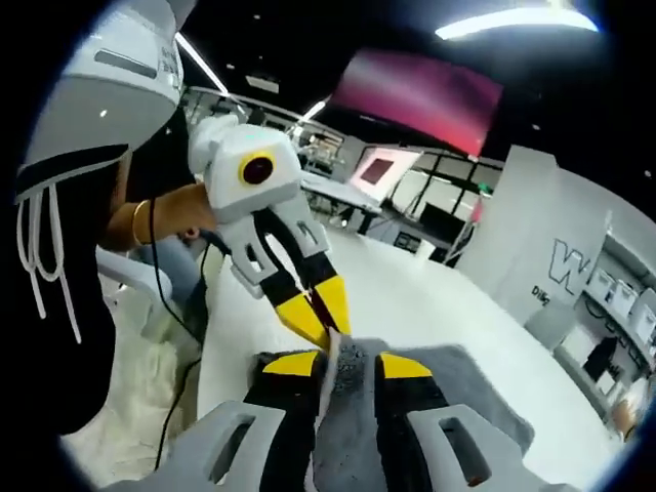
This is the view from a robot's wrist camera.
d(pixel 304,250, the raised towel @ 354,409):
6.1 inches
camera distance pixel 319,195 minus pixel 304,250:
16.5 inches
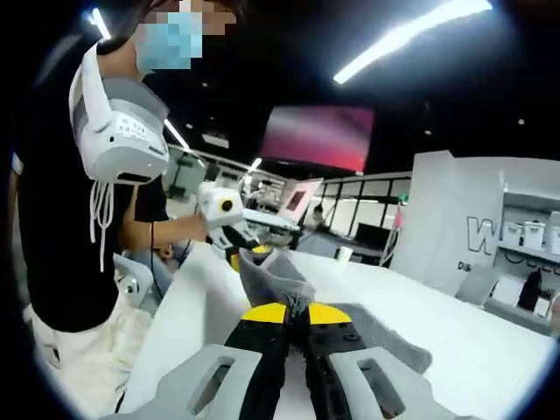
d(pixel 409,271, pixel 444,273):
23.1 inches
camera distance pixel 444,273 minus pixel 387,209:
-73.3 inches
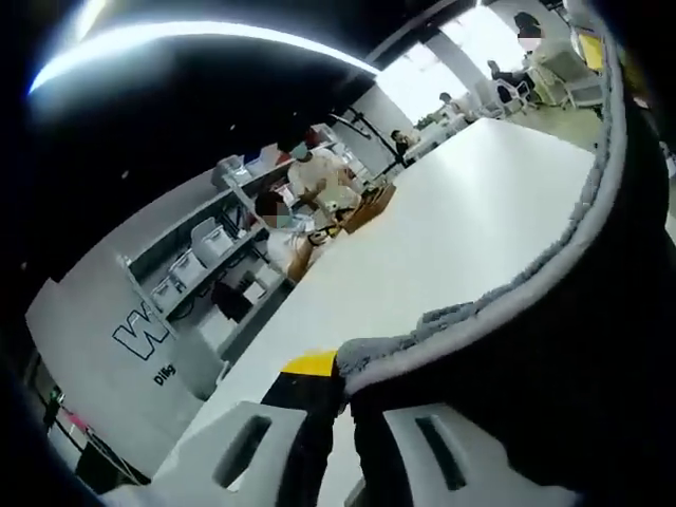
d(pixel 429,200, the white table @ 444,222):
9.3 inches
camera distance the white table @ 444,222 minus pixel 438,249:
2.8 inches
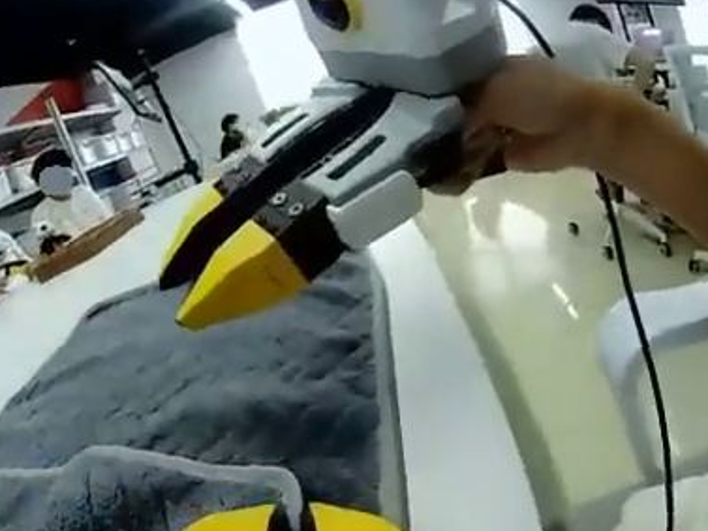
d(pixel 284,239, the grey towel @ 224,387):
4.1 inches
